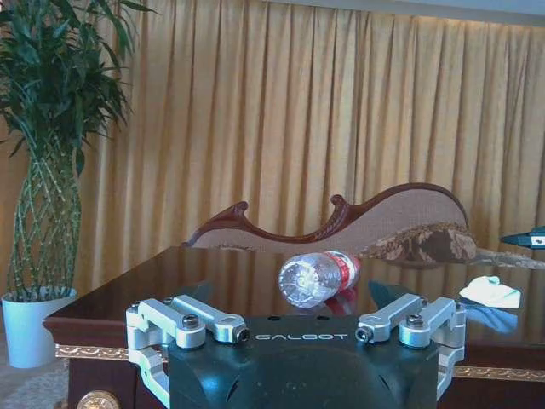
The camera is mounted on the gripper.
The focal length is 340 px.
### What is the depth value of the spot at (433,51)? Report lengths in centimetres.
I'd estimate 256.1 cm.

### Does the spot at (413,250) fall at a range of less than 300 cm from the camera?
Yes.

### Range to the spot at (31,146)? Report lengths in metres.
I'd say 1.710 m.

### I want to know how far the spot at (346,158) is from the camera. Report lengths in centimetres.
About 247.6 cm from the camera.

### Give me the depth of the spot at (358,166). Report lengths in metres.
Approximately 2.542 m.

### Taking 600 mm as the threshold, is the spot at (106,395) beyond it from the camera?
No.

